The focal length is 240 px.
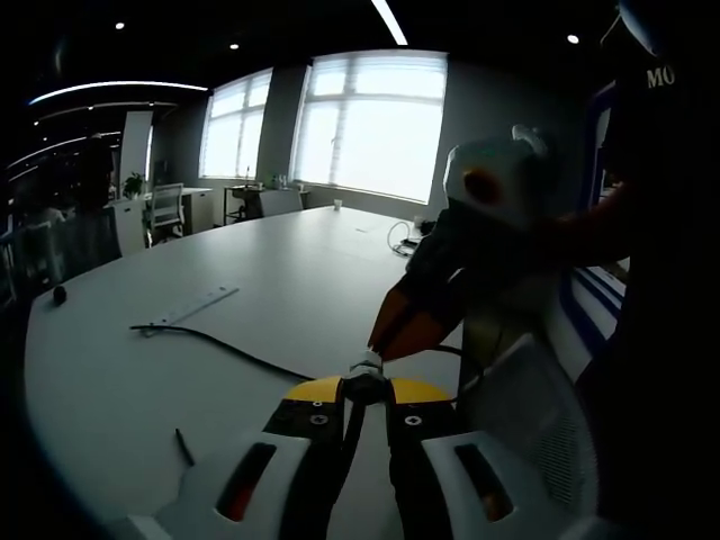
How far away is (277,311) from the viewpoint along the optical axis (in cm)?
53.1

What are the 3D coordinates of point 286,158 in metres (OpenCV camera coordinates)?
(-1.026, -1.512, 2.770)

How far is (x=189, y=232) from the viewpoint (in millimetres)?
2746

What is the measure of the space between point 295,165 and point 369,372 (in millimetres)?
3191

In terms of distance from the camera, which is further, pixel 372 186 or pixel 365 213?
pixel 372 186

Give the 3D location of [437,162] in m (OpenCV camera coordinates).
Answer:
(0.729, -1.098, 2.120)

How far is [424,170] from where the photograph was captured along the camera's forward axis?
228.1 centimetres

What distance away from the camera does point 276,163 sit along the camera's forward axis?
9.343ft

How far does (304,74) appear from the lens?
2297mm

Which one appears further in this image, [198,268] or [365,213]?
[365,213]

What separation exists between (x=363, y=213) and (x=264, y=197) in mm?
877

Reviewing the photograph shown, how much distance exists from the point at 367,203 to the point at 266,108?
7.131 ft

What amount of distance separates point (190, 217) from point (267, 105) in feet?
6.448

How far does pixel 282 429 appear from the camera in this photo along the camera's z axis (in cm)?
6.5

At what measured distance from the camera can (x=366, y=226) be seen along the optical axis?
5.049ft

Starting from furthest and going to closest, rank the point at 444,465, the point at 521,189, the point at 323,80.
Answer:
the point at 323,80 > the point at 521,189 > the point at 444,465

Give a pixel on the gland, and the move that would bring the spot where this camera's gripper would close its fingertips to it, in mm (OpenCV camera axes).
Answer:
[363, 365], offset (-4, -8, 7)

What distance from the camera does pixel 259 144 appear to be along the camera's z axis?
2865 millimetres
